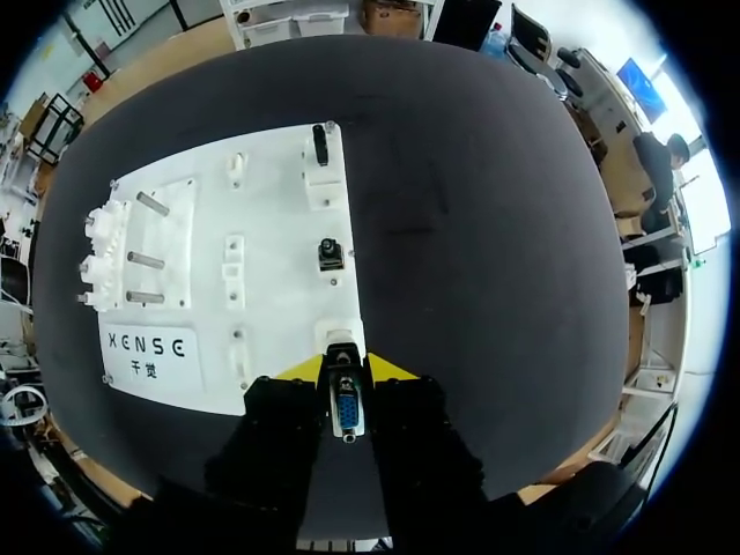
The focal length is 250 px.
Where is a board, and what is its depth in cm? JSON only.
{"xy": [278, 231], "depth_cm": 18.2}
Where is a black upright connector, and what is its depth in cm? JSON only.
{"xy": [319, 145], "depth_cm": 14.9}
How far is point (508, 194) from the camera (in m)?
0.21
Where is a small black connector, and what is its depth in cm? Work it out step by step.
Location: (332, 251)
Edge pixels: (329, 238), (331, 269)
Size in pixels = sqrt((331 - 329)^2 + (269 - 238)^2) = 31 px
Real size: about 2.1 cm
Distance from the camera = focal length * real size / size in pixels = 250 * 2.1 / 31 = 16.9 cm
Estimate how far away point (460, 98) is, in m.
0.23
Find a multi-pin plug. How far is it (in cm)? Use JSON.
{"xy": [347, 407], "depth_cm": 10.3}
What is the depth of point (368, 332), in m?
0.18
